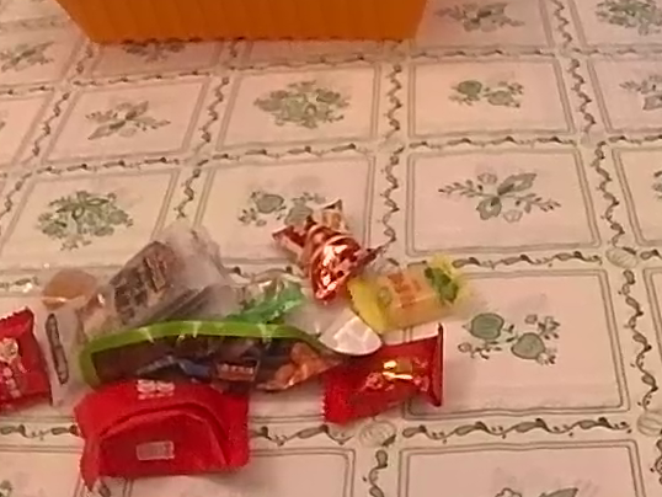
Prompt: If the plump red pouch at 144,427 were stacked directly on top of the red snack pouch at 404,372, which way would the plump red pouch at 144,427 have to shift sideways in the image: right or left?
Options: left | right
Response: right

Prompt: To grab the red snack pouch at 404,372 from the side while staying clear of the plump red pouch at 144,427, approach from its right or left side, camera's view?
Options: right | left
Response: right

